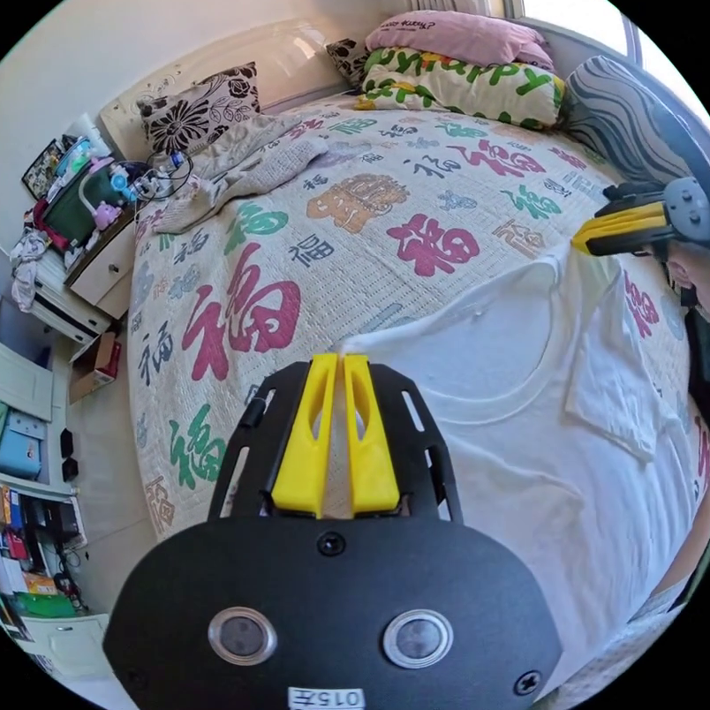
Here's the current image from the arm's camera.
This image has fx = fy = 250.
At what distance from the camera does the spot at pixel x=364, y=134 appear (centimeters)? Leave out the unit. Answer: 56.3
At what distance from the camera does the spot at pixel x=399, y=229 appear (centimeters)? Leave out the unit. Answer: 35.5
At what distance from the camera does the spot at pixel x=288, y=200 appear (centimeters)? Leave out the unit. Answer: 45.6
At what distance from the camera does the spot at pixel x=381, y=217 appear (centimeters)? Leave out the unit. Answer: 37.5
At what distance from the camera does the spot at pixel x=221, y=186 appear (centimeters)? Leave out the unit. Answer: 48.2
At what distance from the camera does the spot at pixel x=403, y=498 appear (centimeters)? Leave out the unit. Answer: 6.3
